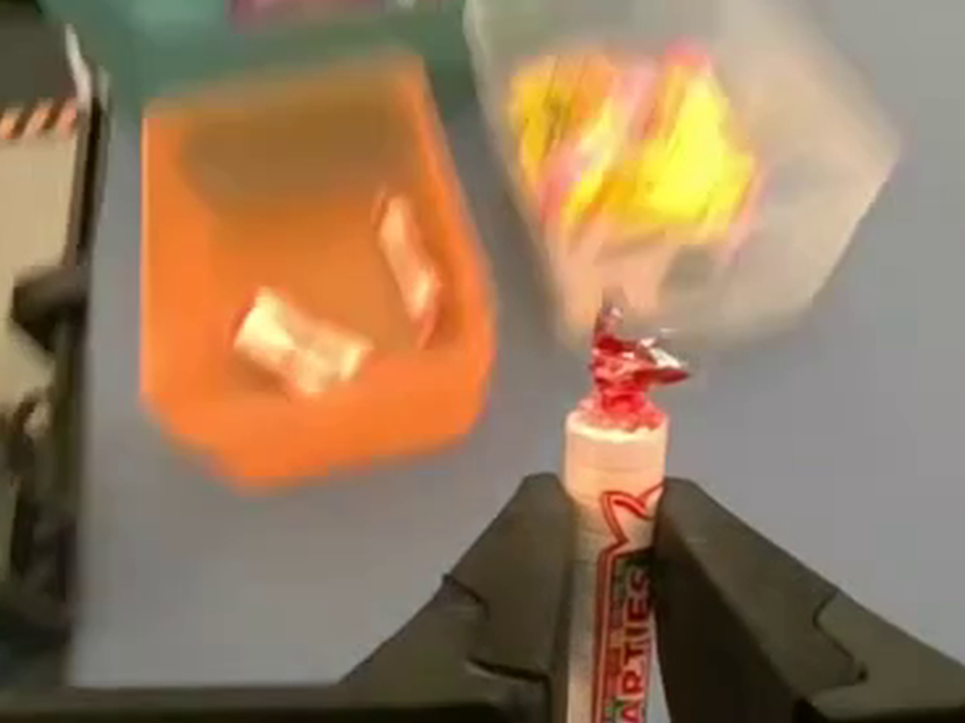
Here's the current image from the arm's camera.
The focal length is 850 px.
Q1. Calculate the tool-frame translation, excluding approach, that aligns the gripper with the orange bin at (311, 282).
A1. 12.2 centimetres to the left / 5.0 centimetres down

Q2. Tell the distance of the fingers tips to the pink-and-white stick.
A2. Approx. 1.8 centimetres

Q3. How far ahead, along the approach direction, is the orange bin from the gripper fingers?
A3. Approx. 29.6 centimetres

